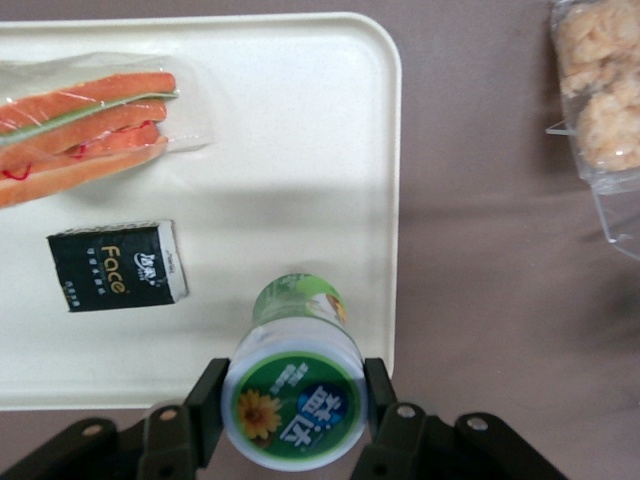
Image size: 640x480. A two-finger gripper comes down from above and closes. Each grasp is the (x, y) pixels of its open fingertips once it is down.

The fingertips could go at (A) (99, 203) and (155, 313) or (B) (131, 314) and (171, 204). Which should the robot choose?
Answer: B

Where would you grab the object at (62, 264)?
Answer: [[67, 216], [169, 305]]

